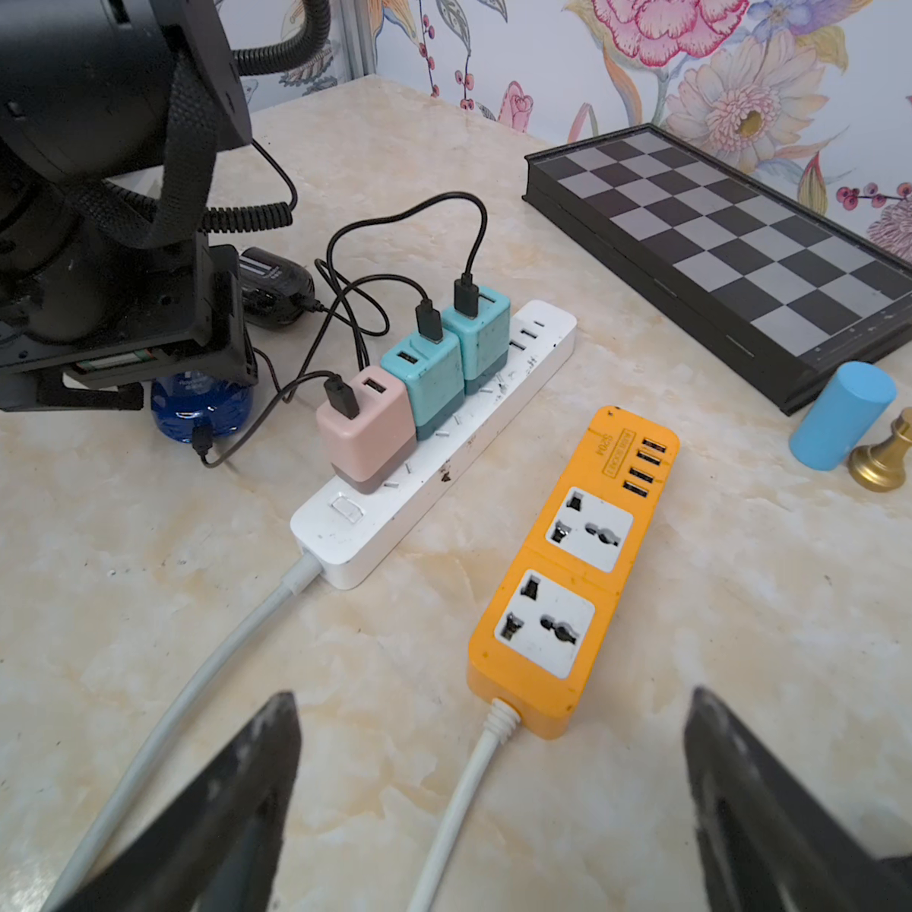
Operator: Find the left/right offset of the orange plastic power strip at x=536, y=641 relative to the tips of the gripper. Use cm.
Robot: Right 1.7 centimetres.
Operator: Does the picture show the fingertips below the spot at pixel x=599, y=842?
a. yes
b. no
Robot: b. no
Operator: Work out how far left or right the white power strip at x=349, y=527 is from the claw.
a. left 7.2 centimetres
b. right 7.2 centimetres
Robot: a. left 7.2 centimetres
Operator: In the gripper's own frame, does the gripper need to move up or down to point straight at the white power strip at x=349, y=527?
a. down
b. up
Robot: a. down
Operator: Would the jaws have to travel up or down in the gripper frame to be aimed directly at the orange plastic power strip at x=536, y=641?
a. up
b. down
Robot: b. down
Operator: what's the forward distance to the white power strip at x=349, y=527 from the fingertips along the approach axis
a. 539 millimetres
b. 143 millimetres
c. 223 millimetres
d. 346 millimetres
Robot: b. 143 millimetres
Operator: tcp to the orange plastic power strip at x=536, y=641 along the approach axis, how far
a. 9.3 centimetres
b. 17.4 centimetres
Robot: a. 9.3 centimetres
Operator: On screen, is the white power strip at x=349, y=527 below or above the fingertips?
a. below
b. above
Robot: b. above
